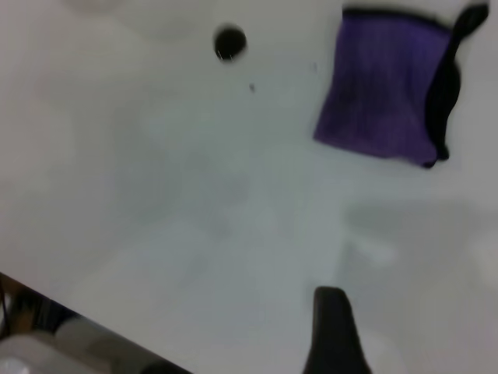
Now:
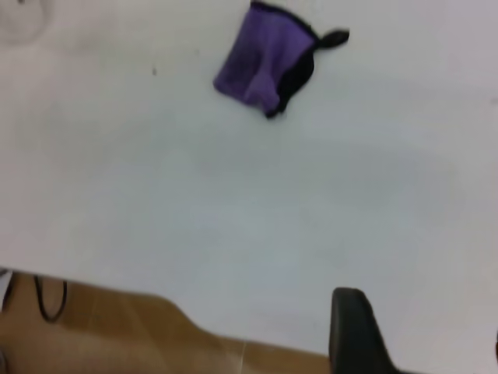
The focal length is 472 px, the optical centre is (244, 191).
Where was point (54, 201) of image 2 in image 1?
[106, 234]
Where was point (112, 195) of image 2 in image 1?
[169, 243]
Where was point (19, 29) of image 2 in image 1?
out of view
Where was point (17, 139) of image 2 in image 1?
[72, 144]
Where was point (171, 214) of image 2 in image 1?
[233, 286]
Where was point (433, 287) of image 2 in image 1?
out of view
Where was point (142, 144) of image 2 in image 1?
[213, 186]
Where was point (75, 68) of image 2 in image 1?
[148, 61]
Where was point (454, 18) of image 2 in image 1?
out of view
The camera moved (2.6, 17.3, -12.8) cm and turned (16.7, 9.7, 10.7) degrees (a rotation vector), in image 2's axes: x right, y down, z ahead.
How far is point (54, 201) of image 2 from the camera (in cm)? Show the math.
Same point in image 1: (106, 234)
Lens distortion: small
Corrected for the turn = (106, 234) rotated by (-16.7, -9.7, -10.7) degrees = (24, 427)
Disparity in y = 427 - 201 = 226 px
Pixels from centre = 427 - 191 = 236 px
Depth = (focal length × move down - pixels from centre × move ahead) / disparity = (472 × 17.3 - 236 × (-12.8)) / 226 = (8165.6 - (-3020.8)) / 226 = 11186.4 / 226 = 49.5 cm
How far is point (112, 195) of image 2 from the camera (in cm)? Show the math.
Same point in image 1: (169, 243)
Lens distortion: small
Corrected for the turn = (169, 243) rotated by (-16.7, -9.7, -10.7) degrees = (100, 420)
Disparity in y = 420 - 195 = 225 px
Pixels from centre = 420 - 191 = 229 px
Depth = (focal length × move down - pixels from centre × move ahead) / disparity = (472 × 17.3 - 229 × (-12.8)) / 225 = (8165.6 - (-2931.2)) / 225 = 11096.8 / 225 = 49.3 cm
